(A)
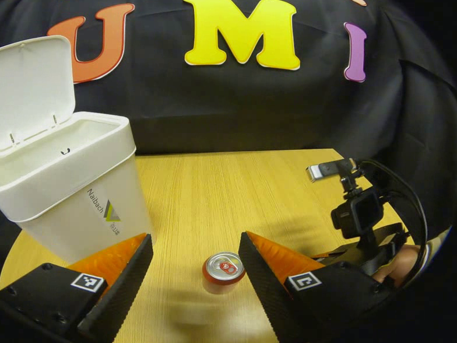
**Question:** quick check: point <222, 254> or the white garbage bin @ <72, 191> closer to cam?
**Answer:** The white garbage bin @ <72, 191>.

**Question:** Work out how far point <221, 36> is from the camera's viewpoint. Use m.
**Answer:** Around 0.369 m.

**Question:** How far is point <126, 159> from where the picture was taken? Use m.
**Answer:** Around 0.197 m.

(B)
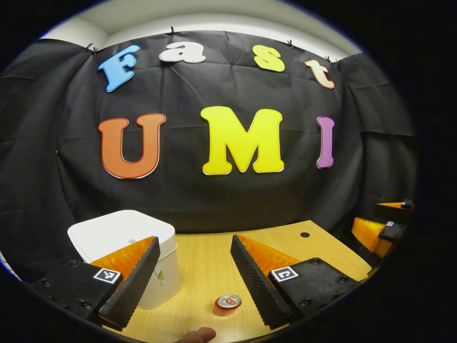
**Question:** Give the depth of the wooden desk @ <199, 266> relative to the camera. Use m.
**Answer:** Around 0.427 m.

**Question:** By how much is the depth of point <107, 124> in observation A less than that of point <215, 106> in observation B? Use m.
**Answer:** 0.328 m.

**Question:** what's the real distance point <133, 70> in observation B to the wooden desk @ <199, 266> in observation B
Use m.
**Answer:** Around 1.011 m.

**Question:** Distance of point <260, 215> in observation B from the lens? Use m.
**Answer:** Around 0.647 m.

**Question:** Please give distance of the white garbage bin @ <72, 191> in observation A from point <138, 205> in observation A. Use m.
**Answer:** Around 0.122 m.

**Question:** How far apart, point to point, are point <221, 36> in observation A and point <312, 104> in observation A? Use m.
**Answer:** Around 0.370 m.

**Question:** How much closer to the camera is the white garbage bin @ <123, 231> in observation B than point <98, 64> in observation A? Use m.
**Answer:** 0.123 m.

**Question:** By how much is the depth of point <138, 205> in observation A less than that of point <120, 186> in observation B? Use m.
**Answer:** 0.241 m.

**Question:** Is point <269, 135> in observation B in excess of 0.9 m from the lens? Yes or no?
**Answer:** No.

